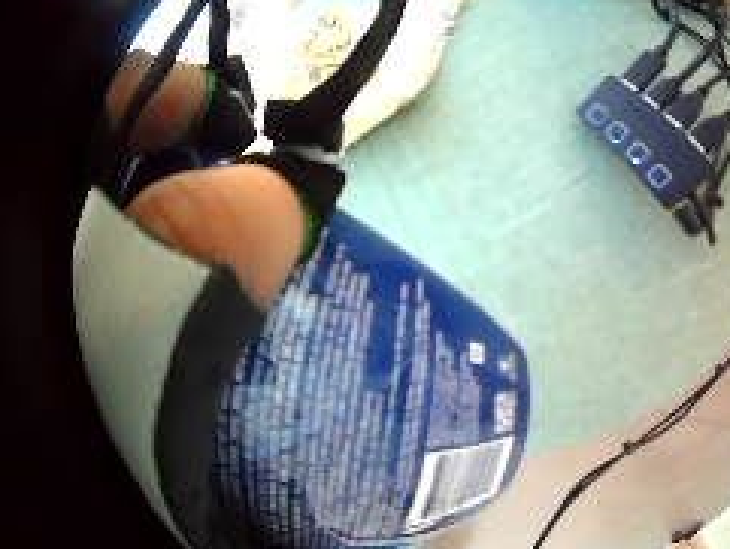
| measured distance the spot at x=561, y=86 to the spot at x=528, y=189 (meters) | 0.088 |
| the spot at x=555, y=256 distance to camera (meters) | 0.127 |
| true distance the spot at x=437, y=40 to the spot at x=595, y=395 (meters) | 0.342 |
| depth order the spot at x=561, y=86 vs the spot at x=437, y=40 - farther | spot at x=437, y=40 |
